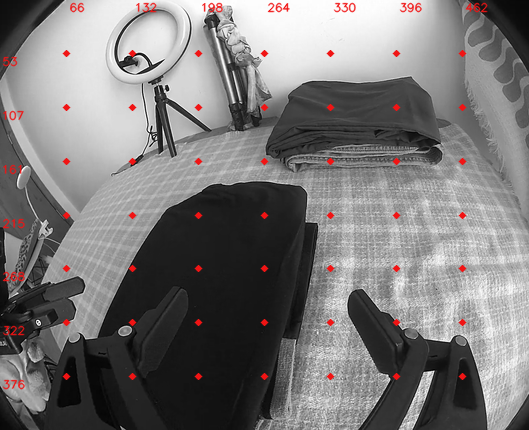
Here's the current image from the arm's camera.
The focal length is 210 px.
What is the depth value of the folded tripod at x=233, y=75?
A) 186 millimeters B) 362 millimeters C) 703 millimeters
B)
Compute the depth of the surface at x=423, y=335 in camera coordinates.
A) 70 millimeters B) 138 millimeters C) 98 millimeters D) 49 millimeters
C)
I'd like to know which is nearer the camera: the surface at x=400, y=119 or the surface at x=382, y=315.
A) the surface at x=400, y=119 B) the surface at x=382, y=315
B)
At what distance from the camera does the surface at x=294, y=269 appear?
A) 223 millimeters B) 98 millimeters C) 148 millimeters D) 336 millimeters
C)
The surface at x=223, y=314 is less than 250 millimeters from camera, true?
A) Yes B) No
A)
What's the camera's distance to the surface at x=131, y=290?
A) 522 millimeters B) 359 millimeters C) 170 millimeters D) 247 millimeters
C)
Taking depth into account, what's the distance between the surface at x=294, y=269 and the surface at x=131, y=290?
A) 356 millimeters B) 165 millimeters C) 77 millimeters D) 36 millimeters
B)
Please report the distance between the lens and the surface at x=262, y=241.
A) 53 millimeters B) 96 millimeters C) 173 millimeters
C)
